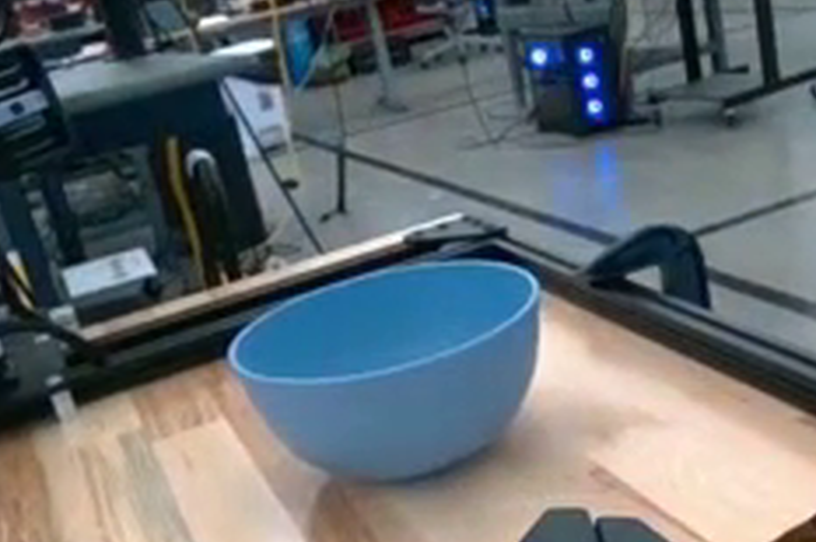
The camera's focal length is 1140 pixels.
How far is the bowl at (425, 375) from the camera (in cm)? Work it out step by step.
Physical size ≈ 13.1 cm
Opposite edges: (255, 410), (537, 339)
Size in pixels = √((537 − 255)² + (410 − 339)²) = 291 px
Depth = focal length × physical size / size in pixels = 1140 × 13.1 / 291 = 51.3 cm
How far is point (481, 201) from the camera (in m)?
4.631
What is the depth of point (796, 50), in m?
5.723
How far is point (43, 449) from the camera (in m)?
0.677
